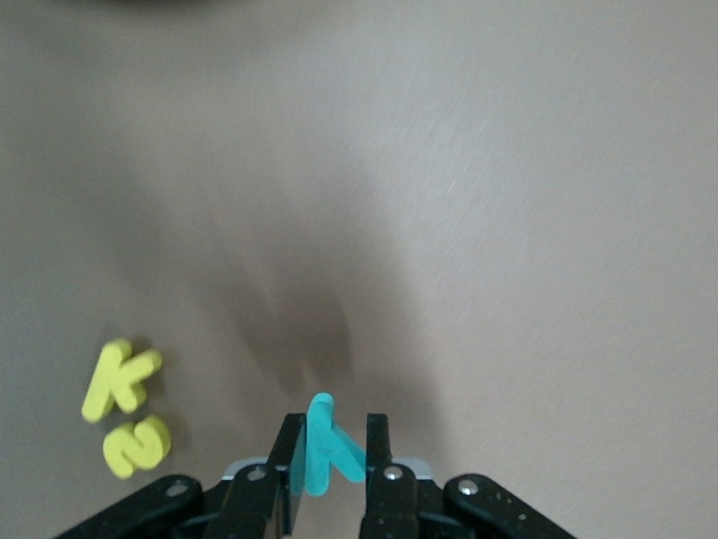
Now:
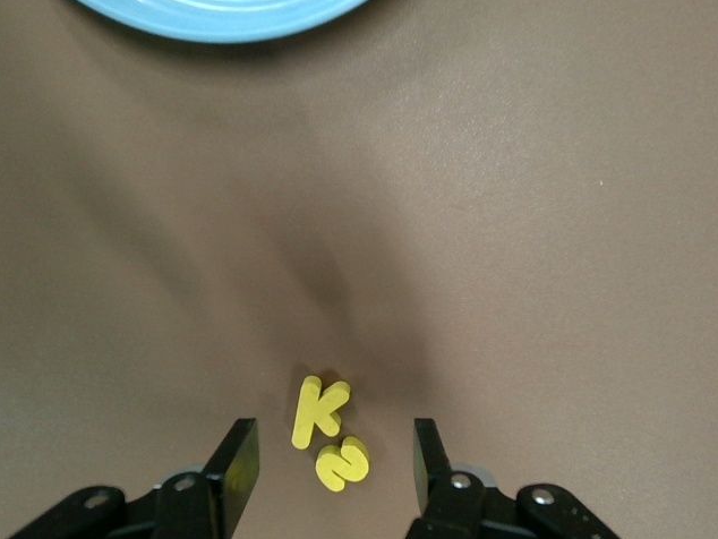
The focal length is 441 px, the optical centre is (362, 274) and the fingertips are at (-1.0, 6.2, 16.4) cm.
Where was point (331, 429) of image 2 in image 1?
[127, 403]
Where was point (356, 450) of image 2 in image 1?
[152, 431]
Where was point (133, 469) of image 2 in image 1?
out of view
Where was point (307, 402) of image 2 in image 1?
[107, 368]
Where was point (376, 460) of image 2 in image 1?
[178, 448]
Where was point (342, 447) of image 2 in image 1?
[137, 426]
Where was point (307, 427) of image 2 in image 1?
[101, 397]
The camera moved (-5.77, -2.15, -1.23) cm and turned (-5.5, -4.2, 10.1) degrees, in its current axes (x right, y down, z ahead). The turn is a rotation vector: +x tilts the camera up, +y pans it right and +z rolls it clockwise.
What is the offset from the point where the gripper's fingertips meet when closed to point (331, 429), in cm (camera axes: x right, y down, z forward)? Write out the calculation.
Match in image 1: (127, 403)
Lens distortion: small
Without the rotation = (127, 403) rotated by (5.5, 4.2, -10.1) degrees = (193, 389)
Parallax in x = 193 - 331 = -138 px
Pixels from centre = 193 - 362 = -169 px
Depth = (focal length * move right - pixels from centre * move ahead) / parallax = (441 * (-5.77) - (-169) * (-1.23)) / (-138) = (-2544.57 - 207.87) / (-138) = -2752.44 / (-138) = 19.9 cm
Right of the camera = (x - centre x) * depth / focal length = (331 - 362) * 19.9 / 441 = -1.4 cm
Down from the camera = (y - centre y) * depth / focal length = (429 - 274) * 19.9 / 441 = 7.0 cm
From the fingertips = (right, down, depth) - fingertips = (-1.4, 7.0, 19.9) - (-1.0, 6.2, 16.4) = (-0.4, 0.8, 3.5) cm
Between the fingers? no
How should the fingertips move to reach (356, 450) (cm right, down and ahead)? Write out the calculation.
Match in image 1: (152, 431)
Lens distortion: small
Without the rotation = (152, 431) rotated by (5.5, 4.2, -10.1) degrees = (221, 410)
Parallax in x = 221 - 356 = -135 px
Pixels from centre = 221 - 362 = -141 px
Depth = (focal length * move right - pixels from centre * move ahead) / parallax = (441 * (-5.77) - (-141) * (-1.23)) / (-135) = (-2544.57 - 173.43) / (-135) = -2718 / (-135) = 20.1 cm
Right of the camera = (x - centre x) * depth / focal length = (356 - 362) * 20.1 / 441 = -0.3 cm
Down from the camera = (y - centre y) * depth / focal length = (450 - 274) * 20.1 / 441 = 8.0 cm
From the fingertips = (right, down, depth) - fingertips = (-0.3, 8.0, 20.1) - (-1.0, 6.2, 16.4) = (0.7, 1.8, 3.7) cm
Between the fingers? no
